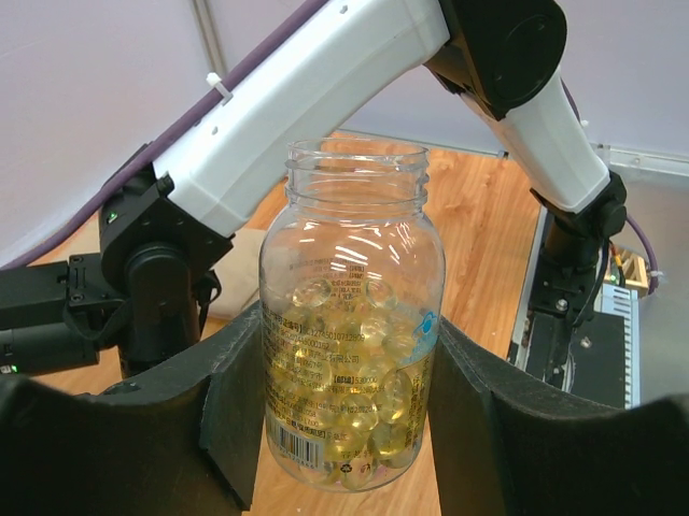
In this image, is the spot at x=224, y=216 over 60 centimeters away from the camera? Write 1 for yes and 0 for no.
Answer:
0
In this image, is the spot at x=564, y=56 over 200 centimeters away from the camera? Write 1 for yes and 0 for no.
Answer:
0
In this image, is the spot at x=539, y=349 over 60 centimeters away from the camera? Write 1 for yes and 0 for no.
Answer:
0
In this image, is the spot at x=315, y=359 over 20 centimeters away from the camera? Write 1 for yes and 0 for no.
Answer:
0
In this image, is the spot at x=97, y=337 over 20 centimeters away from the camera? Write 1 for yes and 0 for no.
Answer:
1
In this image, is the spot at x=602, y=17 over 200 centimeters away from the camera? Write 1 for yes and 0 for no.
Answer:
0
